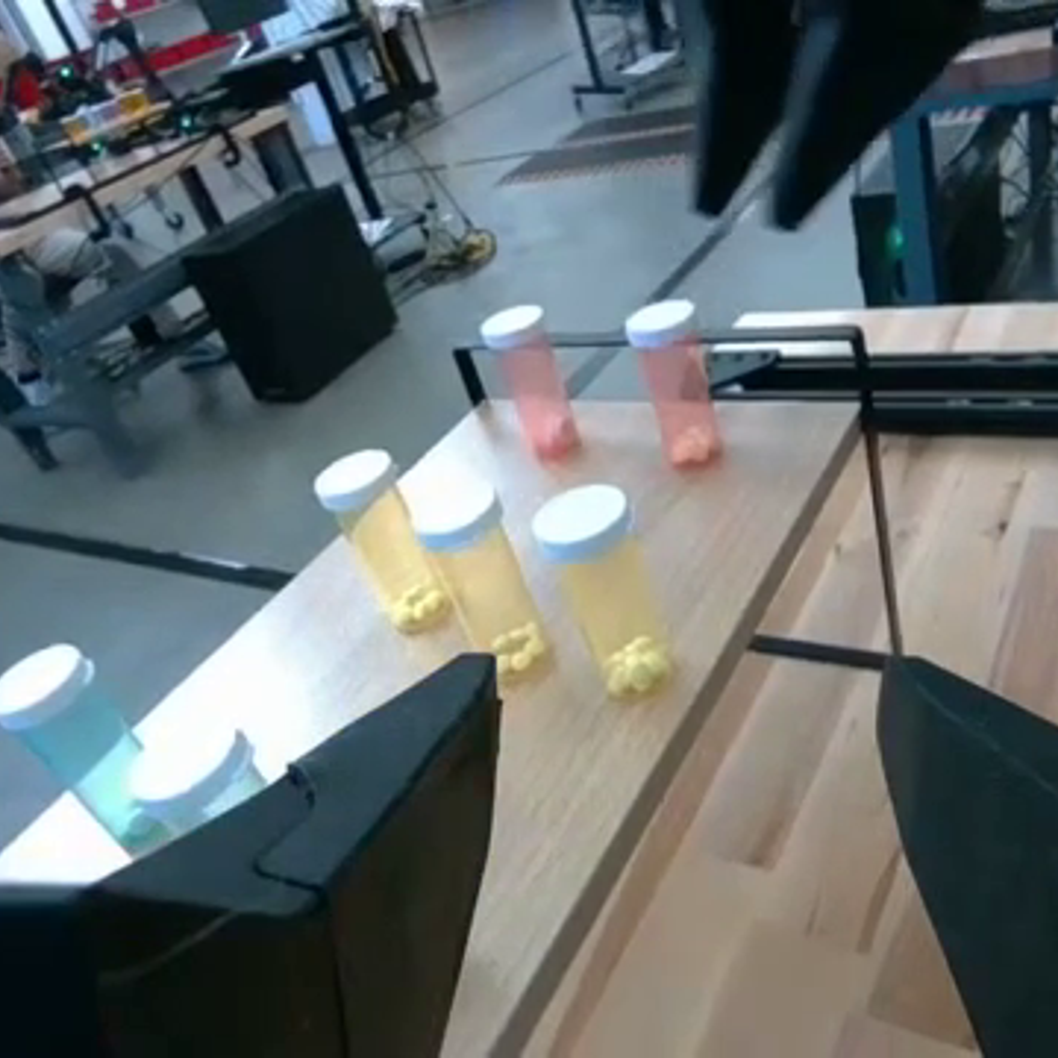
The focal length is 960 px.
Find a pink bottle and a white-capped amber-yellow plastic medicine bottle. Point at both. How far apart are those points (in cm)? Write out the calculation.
Pink bottle: at (662, 333), depth ~ 34.7 cm
White-capped amber-yellow plastic medicine bottle: at (586, 518), depth ~ 25.3 cm
Offset in the image plane ~ 7.3 cm
Depth offset = 34.7 - 25.3 = 9.4 cm
Total distance = sqrt(offset in the image plane**2 + depth offset**2) = sqrt(7.3**2 + 9.4**2) = 11.9 cm
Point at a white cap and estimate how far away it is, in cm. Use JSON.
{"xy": [36, 689], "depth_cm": 25.8}
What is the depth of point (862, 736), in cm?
43.1
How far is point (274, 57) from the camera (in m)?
3.61
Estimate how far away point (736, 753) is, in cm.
44.3
